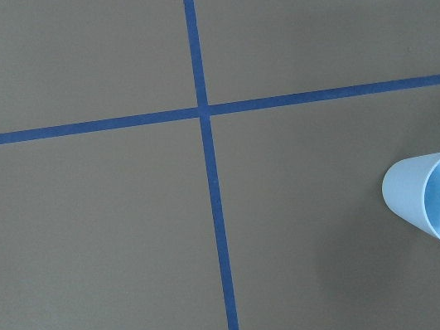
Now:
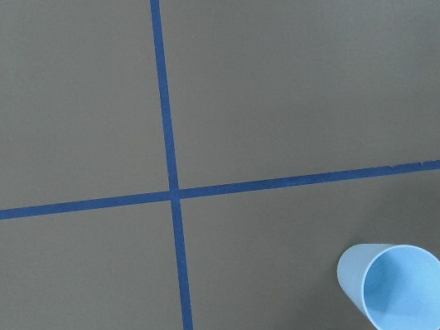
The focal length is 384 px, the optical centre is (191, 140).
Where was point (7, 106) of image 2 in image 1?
[14, 18]
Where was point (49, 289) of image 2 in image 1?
[72, 214]
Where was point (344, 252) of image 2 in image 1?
[390, 168]
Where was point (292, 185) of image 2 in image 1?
[333, 97]
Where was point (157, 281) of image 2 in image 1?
[188, 203]
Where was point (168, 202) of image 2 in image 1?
[197, 119]
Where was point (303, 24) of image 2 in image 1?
out of view
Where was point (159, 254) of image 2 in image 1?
[189, 175]
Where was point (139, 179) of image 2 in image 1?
[164, 95]
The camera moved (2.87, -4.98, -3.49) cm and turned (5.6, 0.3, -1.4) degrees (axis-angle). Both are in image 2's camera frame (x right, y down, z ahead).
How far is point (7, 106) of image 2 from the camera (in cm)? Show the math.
In image 1: (14, 18)
Lens distortion: small
Without the rotation = (14, 18) rotated by (-5.6, -0.3, 1.4) degrees = (19, 54)
Parallax in y = 54 - 106 = -52 px
Pixels from centre = 54 - 140 = -86 px
Depth = (focal length * move down - pixels from centre * move ahead) / parallax = (384 * (-4.98) - (-86) * (-3.49)) / (-52) = (-1912.32 - 300.14) / (-52) = -2212.46 / (-52) = 42.5 cm
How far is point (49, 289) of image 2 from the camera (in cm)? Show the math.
In image 1: (72, 214)
Lens distortion: small
Without the rotation = (72, 214) rotated by (-5.6, -0.3, 1.4) degrees = (65, 251)
Parallax in y = 251 - 289 = -38 px
Pixels from centre = 251 - 140 = 111 px
Depth = (focal length * move down - pixels from centre * move ahead) / parallax = (384 * (-4.98) - 111 * (-3.49)) / (-38) = (-1912.32 - (-387.39)) / (-38) = -1524.93 / (-38) = 40.1 cm
